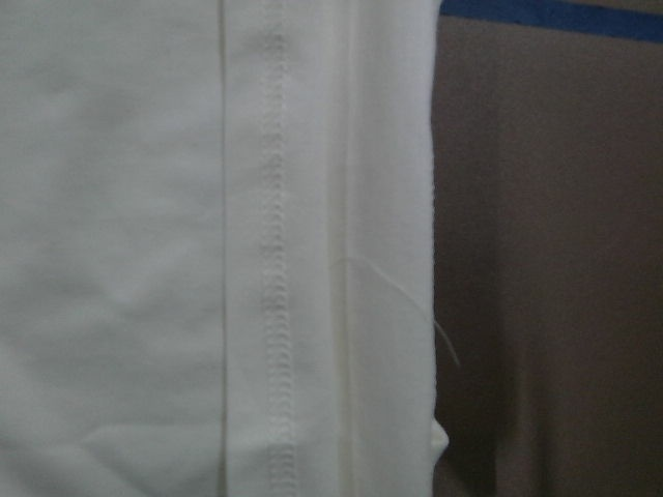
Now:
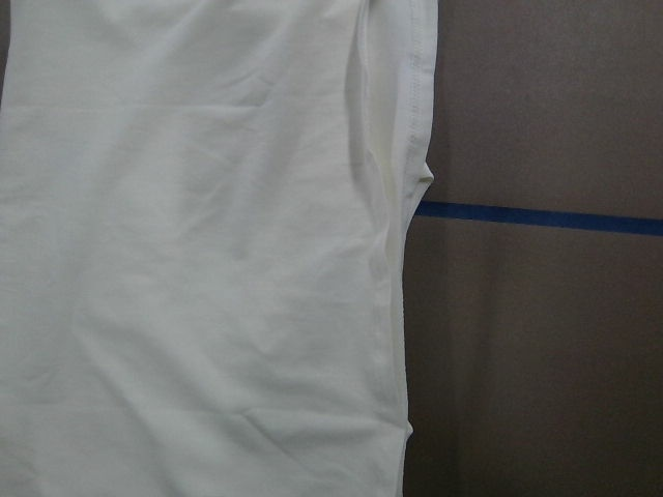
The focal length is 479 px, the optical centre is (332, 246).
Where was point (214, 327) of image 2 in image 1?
[5, 249]
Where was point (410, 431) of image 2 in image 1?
[445, 441]
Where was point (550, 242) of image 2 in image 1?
out of view
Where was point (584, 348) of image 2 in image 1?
out of view
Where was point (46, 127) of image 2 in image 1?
out of view
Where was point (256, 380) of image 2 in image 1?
[113, 363]
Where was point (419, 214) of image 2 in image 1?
[452, 11]
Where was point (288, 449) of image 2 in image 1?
out of view
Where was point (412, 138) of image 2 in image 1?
out of view
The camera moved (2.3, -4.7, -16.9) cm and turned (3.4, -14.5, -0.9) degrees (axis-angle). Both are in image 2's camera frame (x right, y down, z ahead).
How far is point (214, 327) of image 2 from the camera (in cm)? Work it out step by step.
Same point in image 1: (5, 249)
Lens distortion: small
Corrected for the turn = (5, 249) rotated by (-3.4, 14.5, 0.9) degrees = (159, 272)
Disparity in x = 159 - 214 = -55 px
Pixels from centre = 159 - 332 = -173 px
Depth = (focal length × move right - pixels from centre × move ahead) / disparity = (479 × 2.3 - (-173) × (-16.9)) / (-55) = (1101.7 - 2923.7) / (-55) = -1822 / (-55) = 33.1 cm
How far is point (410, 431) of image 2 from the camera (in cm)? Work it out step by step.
Same point in image 1: (445, 441)
Lens distortion: small
Corrected for the turn = (445, 441) rotated by (-3.4, 14.5, 0.9) degrees = (586, 500)
Disparity in x = 586 - 410 = 176 px
Pixels from centre = 586 - 332 = 254 px
Depth = (focal length × move right - pixels from centre × move ahead) / disparity = (479 × 2.3 - 254 × (-16.9)) / 176 = (1101.7 - (-4292.6)) / 176 = 5394.3 / 176 = 30.6 cm
